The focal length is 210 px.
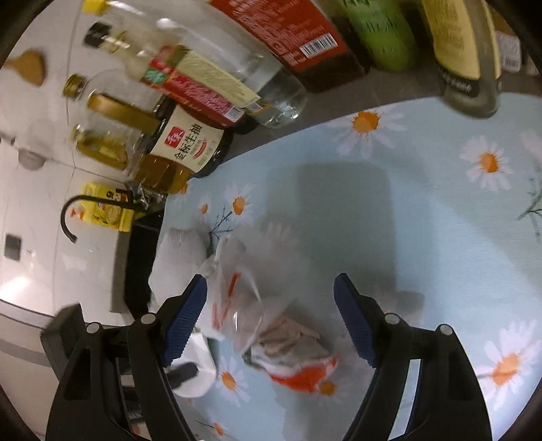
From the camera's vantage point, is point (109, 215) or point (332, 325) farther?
point (109, 215)

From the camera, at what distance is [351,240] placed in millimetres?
132

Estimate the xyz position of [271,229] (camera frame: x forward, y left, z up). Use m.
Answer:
(0.183, -0.003, -0.004)

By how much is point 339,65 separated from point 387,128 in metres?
0.08

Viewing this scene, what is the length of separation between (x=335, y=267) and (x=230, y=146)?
8.51 inches

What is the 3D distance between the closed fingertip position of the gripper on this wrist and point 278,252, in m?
0.04

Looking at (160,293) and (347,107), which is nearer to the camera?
(347,107)

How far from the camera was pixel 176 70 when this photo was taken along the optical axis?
0.481 ft

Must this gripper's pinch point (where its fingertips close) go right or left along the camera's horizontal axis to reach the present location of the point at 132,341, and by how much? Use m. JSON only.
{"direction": "left", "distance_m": 0.052}

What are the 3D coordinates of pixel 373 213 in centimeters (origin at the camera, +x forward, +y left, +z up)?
(12.5, -6.9, 0.7)

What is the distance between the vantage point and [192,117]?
221 mm

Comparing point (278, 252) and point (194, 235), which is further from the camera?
point (194, 235)

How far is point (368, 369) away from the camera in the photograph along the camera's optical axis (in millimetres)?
98

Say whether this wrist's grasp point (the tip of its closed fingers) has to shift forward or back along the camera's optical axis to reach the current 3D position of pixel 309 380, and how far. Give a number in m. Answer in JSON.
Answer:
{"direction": "back", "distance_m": 0.032}

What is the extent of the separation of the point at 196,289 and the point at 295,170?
0.427 ft

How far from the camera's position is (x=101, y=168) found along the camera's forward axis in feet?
1.74

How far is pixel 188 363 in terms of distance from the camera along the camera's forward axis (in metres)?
0.16

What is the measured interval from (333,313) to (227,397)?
0.540ft

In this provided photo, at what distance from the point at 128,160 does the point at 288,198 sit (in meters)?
0.28

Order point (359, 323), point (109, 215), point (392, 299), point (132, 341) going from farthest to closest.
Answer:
point (109, 215)
point (392, 299)
point (359, 323)
point (132, 341)

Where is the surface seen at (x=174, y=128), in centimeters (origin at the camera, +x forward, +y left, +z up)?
(21.2, 11.2, 11.5)

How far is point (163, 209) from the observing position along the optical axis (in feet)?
1.36

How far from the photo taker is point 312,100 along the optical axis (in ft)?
0.60

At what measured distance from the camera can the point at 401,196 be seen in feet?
0.37

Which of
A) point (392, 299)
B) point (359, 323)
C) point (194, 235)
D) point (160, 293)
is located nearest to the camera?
point (359, 323)

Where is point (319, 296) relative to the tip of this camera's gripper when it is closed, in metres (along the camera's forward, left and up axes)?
(0.009, -0.035, -0.014)

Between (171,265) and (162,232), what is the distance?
21.8 cm
